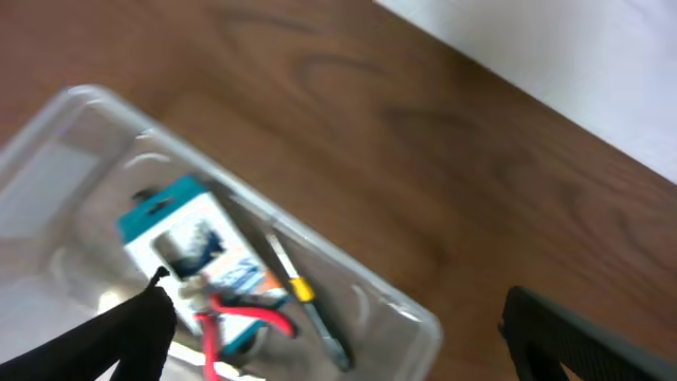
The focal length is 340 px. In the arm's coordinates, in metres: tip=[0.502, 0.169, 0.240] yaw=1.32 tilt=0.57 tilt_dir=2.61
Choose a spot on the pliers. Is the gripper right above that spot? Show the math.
Pliers: at (267, 313)
Spot straight below the gripper: (293, 252)
Offset right in the image ≈ -0.023 m
Offset up in the image ≈ -0.049 m
Image right, in the arm's axes = (cos(yaw), sin(yaw)) = (cos(1.32), sin(1.32)) = (0.248, 0.969)
Image up, in the arm's axes = (-sin(yaw), cos(yaw)) = (-0.969, 0.248)
Move = offset right · image right + offset up · image up = -0.023 · (0.248, 0.969) + (-0.049) · (-0.969, 0.248) = (0.042, -0.034) m
Goal = tip + move = (0.502, 0.169) + (0.042, -0.034) = (0.544, 0.135) m
Length of the move = √(0.042² + (-0.034)²) = 0.054 m
Lined up (within 0.02 m)? 0.054 ≥ 0.02, so no
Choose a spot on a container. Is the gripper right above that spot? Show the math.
Container: at (90, 152)
Spot straight below the gripper: (293, 252)
Offset right in the image ≈ -0.177 m
Offset up in the image ≈ 0.087 m
Image right, in the arm's axes = (cos(yaw), sin(yaw)) = (cos(1.32), sin(1.32)) = (0.248, 0.969)
Image up, in the arm's axes = (-sin(yaw), cos(yaw)) = (-0.969, 0.248)
Move = offset right · image right + offset up · image up = -0.177 · (0.248, 0.969) + 0.087 · (-0.969, 0.248) = (-0.128, -0.150) m
Goal = tip + move = (0.502, 0.169) + (-0.128, -0.150) = (0.374, 0.019) m
Length of the move = √((-0.128)² + (-0.150)²) = 0.197 m
Lined up (within 0.02 m)? 0.197 ≥ 0.02, so no
